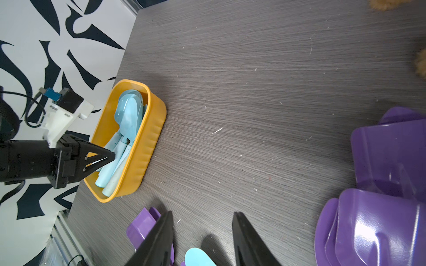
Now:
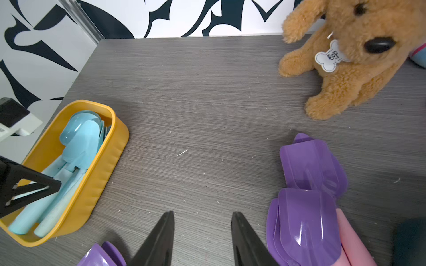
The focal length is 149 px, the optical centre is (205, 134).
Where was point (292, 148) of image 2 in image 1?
[375, 132]
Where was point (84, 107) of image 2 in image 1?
[128, 86]
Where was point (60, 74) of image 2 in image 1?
[111, 54]
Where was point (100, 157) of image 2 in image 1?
[141, 135]
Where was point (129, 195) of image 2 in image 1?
[169, 169]
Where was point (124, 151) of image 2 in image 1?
[163, 127]
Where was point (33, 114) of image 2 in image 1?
[97, 94]
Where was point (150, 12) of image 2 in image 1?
out of view
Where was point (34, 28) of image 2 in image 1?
[84, 13]
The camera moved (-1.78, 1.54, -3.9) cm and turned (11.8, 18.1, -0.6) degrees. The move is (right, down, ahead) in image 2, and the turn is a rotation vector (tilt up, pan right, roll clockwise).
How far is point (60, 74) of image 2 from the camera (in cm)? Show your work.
In image 1: (111, 54)
Lens distortion: small, but non-square pixels can throw off triangulation
Depth by eye ≈ 49.3 cm
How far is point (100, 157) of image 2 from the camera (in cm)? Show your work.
In image 1: (141, 135)
Lens distortion: small
Without the rotation = (141, 135) rotated by (-11.8, -18.1, 0.6) degrees = (71, 169)
Disparity in x = 71 - 100 = -29 px
Pixels from centre = 71 - 205 = -134 px
Depth = (focal length × move right - pixels from centre × move ahead) / disparity = (149 × (-1.78) - (-134) × (-3.9)) / (-29) = (-265.22 - 522.6) / (-29) = -787.82 / (-29) = 27.2 cm
